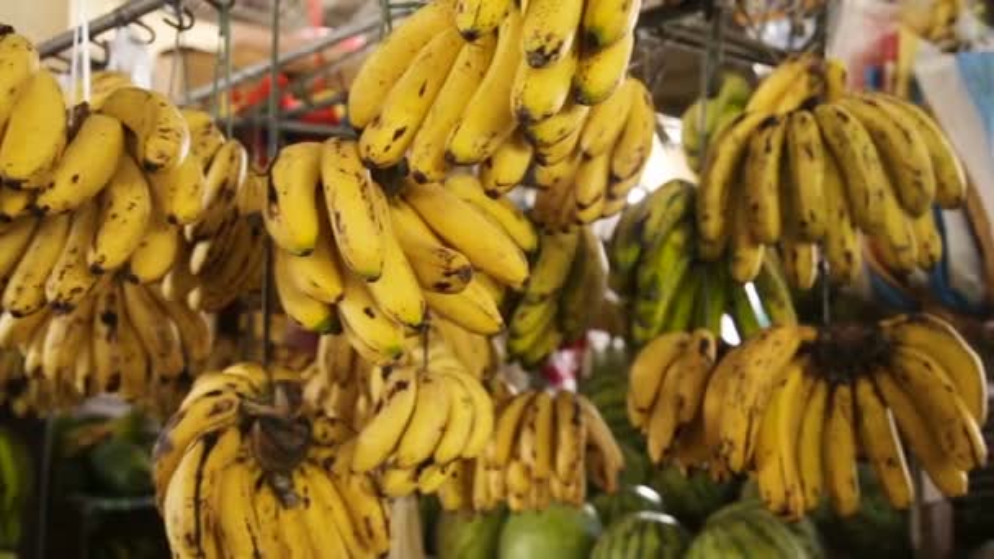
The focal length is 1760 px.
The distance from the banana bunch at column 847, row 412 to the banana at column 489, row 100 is 0.60 meters.
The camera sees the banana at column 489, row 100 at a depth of 1.62 meters.
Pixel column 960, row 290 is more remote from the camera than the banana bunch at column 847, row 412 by 0.42 meters.
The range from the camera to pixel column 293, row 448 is 1.77 meters.
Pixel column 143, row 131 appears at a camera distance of 1.75 meters.
